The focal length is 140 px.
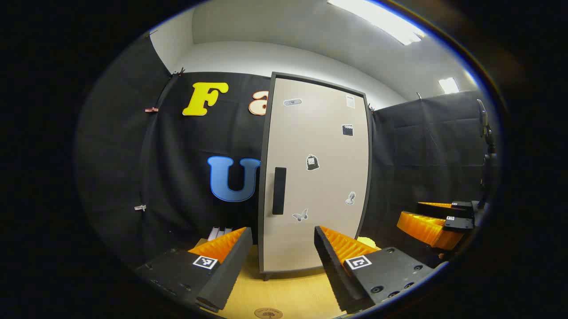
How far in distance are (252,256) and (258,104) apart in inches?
43.17

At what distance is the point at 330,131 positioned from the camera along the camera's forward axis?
1.389 ft

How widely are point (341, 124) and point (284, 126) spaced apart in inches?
7.69

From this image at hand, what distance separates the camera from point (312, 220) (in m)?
0.41

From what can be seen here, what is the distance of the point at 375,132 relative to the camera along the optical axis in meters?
1.21

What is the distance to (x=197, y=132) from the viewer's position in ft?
2.47

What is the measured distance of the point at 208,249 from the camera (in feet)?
0.29

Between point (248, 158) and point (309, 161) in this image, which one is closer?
point (309, 161)

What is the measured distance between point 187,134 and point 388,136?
1659mm

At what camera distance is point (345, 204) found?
0.42 meters

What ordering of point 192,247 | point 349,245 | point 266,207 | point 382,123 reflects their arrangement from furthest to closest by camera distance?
1. point 382,123
2. point 192,247
3. point 266,207
4. point 349,245

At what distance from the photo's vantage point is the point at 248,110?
86.8 centimetres

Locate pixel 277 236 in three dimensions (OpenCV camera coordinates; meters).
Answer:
(-0.014, 0.272, 0.391)

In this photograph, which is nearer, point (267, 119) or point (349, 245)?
point (349, 245)

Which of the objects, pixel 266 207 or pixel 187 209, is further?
pixel 187 209

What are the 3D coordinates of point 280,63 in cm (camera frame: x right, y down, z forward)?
(-1.3, -105.7, 105.0)

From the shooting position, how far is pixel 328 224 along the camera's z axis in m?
0.41

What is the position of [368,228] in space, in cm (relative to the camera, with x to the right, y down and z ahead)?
(84.4, 74.8, 106.0)

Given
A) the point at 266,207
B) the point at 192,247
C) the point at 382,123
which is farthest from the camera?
the point at 382,123

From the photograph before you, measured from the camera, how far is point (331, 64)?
1.25 m

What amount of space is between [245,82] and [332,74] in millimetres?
987

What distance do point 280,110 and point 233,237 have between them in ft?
1.30

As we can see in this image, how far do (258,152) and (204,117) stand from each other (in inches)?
17.57
